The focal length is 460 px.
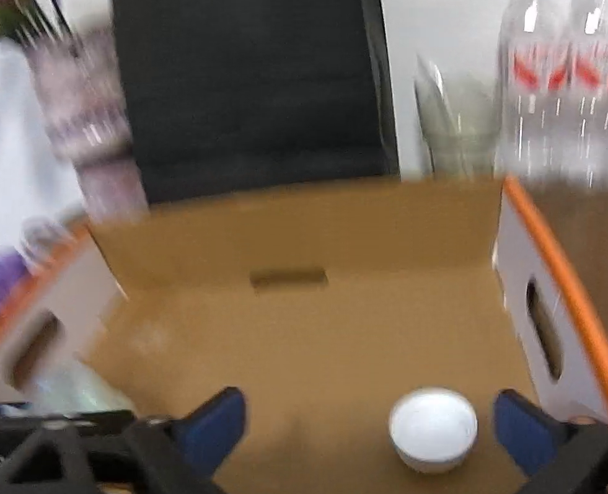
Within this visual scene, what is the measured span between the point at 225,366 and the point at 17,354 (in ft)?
0.483

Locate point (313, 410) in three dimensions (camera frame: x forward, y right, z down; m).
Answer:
(0.244, 0.004, 0.090)

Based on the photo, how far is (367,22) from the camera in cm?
33.4

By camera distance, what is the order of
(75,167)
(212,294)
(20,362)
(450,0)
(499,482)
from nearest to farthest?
(499,482)
(20,362)
(212,294)
(450,0)
(75,167)

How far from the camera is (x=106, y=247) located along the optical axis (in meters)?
0.366

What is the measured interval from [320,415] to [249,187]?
0.260 meters

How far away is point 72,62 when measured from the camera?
424 millimetres

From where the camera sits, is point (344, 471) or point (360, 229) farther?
point (360, 229)

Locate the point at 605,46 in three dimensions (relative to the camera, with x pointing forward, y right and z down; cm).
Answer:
(32.8, 26.6, -19.4)

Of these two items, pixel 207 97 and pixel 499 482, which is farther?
pixel 207 97

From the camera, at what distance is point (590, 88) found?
0.351m

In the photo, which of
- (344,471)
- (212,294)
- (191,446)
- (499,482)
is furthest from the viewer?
(212,294)

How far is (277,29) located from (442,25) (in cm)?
17.7

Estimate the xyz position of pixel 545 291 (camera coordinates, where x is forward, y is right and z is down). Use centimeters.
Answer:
(20.5, 11.9, 2.1)

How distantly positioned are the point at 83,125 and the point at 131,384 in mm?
309

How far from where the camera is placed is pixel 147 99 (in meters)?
0.426

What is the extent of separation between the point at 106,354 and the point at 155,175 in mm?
211

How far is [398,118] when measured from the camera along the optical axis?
0.481 metres

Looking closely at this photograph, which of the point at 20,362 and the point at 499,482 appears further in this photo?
the point at 20,362

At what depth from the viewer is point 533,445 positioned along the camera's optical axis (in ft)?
0.307

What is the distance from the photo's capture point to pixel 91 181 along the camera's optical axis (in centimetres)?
50.8

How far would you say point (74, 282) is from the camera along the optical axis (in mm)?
332

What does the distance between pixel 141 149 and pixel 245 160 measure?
11.8 cm
